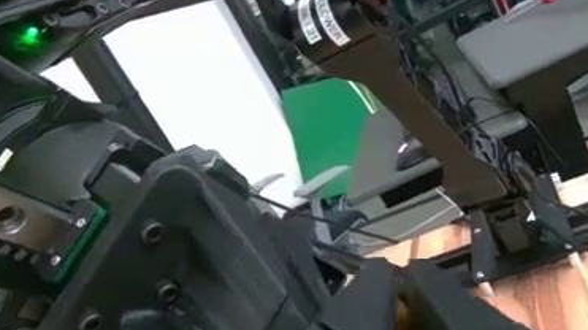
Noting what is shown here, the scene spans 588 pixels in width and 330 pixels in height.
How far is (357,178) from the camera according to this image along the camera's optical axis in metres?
1.053

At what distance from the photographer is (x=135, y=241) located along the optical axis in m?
0.130

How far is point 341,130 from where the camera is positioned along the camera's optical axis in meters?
3.512

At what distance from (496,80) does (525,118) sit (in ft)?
0.271

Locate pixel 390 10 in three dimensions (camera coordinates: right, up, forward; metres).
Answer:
(0.078, 0.123, 0.409)

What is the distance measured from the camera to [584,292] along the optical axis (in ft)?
1.628

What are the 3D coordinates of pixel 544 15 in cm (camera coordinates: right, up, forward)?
(56.0, 33.6, 110.5)

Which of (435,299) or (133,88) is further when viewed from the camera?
(133,88)

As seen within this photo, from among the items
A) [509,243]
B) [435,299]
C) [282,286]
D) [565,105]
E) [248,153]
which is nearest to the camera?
[435,299]

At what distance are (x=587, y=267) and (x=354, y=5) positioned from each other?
386 millimetres

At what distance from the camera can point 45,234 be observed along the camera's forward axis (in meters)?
0.131

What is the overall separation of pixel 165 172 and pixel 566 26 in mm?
999

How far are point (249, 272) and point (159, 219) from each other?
26mm

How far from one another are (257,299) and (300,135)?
3.576 metres

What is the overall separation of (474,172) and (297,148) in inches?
125.05

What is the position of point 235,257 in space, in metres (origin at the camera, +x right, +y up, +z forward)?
(-0.015, -0.024, 0.134)

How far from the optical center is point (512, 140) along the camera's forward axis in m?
0.868

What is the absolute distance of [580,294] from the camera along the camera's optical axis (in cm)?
49.9

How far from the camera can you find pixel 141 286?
5.26 inches

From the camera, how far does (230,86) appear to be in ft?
11.372

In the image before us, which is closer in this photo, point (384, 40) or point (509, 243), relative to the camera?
point (384, 40)

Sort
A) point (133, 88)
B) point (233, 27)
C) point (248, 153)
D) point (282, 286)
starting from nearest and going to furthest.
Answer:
point (282, 286) → point (133, 88) → point (248, 153) → point (233, 27)

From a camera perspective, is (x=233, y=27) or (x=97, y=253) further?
(x=233, y=27)
